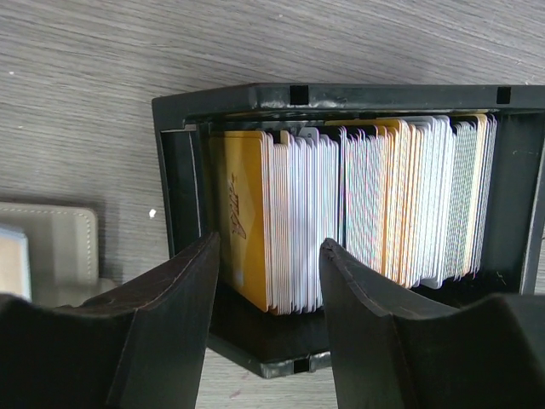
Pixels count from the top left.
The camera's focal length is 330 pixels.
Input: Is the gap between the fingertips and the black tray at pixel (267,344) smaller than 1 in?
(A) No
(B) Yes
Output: (A)
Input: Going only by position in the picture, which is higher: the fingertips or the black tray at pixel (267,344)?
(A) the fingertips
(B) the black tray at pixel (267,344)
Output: (A)
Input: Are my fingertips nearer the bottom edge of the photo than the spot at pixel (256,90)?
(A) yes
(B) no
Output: (A)
